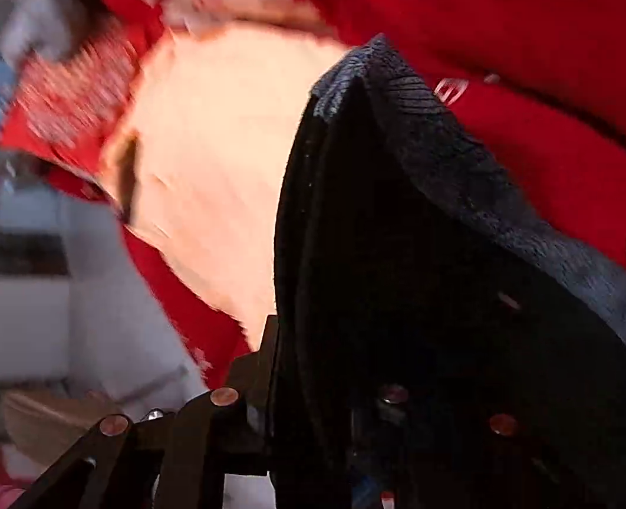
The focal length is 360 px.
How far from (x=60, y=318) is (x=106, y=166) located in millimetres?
3385

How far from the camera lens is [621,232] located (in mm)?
178

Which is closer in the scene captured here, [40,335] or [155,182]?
[155,182]

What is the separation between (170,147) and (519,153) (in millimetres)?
478

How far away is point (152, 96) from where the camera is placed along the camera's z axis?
558mm

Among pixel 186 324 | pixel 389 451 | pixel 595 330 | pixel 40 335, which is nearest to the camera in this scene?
pixel 389 451

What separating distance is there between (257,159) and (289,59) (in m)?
0.125

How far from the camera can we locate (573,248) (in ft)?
0.602

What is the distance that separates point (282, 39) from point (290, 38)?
1.4 centimetres

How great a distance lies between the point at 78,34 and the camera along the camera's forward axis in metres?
0.485

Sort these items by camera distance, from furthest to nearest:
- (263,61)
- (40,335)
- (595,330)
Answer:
(40,335), (263,61), (595,330)

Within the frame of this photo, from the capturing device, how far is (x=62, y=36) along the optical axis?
46.4cm

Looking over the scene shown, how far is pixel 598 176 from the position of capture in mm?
188

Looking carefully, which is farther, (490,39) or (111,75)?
(111,75)

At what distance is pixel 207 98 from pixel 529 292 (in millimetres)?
458

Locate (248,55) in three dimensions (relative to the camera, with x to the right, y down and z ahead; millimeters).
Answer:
(-84, -259, 419)

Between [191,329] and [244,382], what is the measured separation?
45.6cm

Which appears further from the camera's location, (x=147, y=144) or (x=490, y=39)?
(x=147, y=144)

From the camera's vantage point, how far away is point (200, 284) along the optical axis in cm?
46.9

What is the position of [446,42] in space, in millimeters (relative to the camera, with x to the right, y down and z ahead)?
(97, -151, 216)

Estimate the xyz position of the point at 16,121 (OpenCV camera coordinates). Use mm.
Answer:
(-671, -289, 576)

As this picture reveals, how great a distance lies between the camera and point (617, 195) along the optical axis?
179mm

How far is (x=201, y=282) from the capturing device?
0.466 meters
